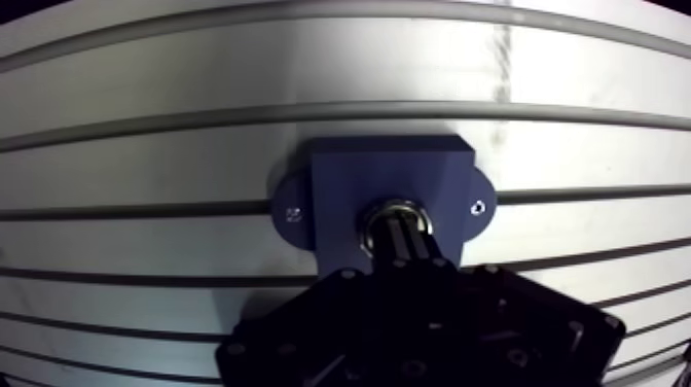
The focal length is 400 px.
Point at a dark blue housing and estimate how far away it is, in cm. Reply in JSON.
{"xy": [339, 175], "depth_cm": 17.6}
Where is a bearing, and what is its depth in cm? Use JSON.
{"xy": [384, 209], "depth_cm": 17.7}
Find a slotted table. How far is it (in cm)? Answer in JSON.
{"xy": [576, 83], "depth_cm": 17.9}
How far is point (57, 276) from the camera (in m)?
0.234
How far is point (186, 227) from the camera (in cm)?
21.3
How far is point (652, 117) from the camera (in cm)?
19.1
